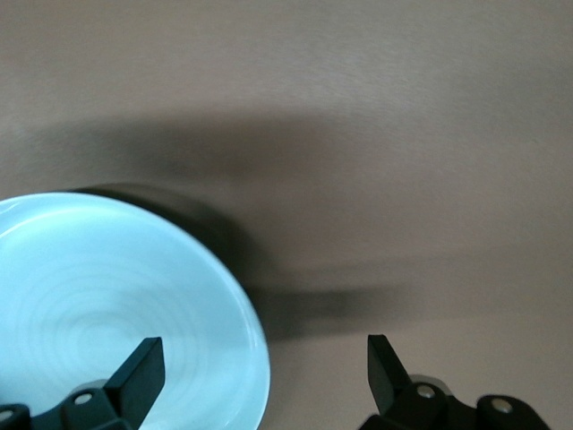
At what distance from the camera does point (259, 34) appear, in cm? 15.2cm.
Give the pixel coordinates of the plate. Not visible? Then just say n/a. (98, 313)
